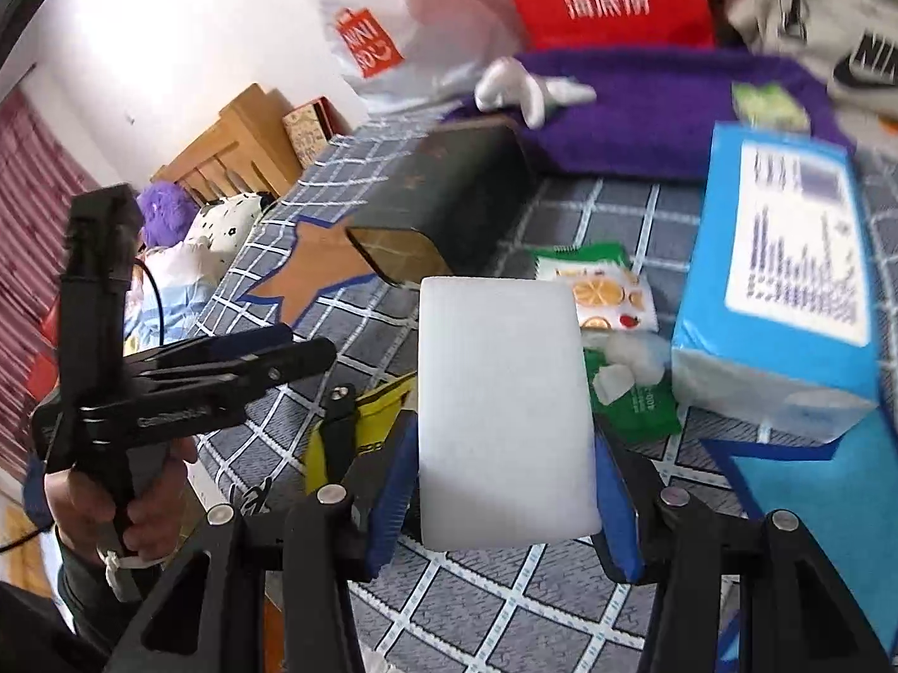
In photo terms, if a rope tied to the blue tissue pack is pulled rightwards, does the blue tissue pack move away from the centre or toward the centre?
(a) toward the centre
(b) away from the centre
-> b
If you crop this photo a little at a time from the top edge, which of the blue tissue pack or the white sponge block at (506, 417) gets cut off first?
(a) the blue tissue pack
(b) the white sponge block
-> a
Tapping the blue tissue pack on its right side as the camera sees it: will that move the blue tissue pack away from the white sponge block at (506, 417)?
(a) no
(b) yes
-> a
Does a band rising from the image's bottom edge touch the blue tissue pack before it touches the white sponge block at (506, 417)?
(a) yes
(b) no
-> b
